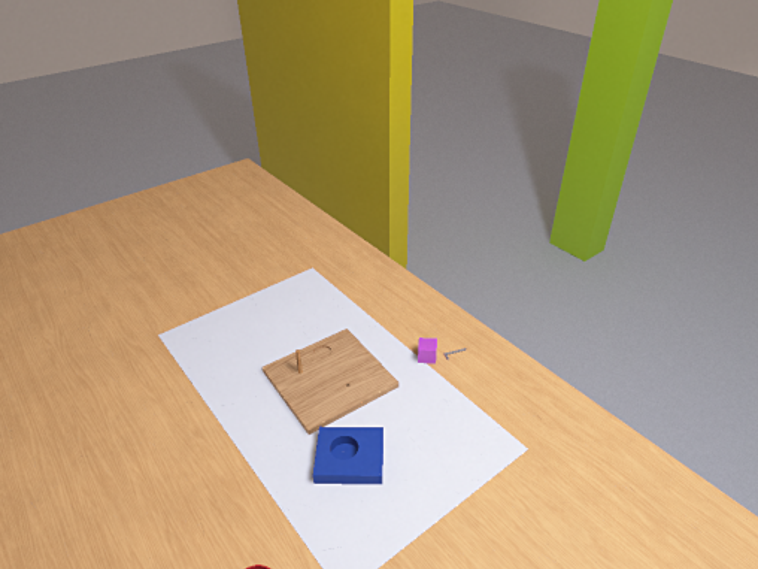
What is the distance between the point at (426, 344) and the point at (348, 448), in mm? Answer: 230
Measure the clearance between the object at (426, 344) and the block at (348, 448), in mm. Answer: 163
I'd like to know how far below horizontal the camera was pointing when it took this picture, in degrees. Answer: 38
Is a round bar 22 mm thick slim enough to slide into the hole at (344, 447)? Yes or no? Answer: Yes
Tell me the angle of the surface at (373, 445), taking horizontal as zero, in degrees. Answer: 0
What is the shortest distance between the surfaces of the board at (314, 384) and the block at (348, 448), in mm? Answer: 10
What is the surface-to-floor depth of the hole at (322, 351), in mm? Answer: 4
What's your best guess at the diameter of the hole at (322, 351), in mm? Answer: 32
